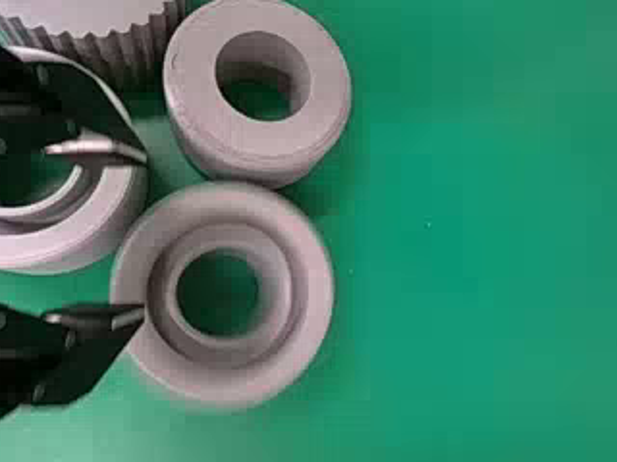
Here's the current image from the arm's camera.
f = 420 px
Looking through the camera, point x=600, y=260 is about 31 centimetres away.
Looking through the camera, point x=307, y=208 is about 27 centimetres away.
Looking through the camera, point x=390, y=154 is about 29 centimetres away.
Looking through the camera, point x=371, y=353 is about 26 centimetres away.
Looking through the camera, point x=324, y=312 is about 22 centimetres away.
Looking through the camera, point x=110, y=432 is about 22 centimetres away.
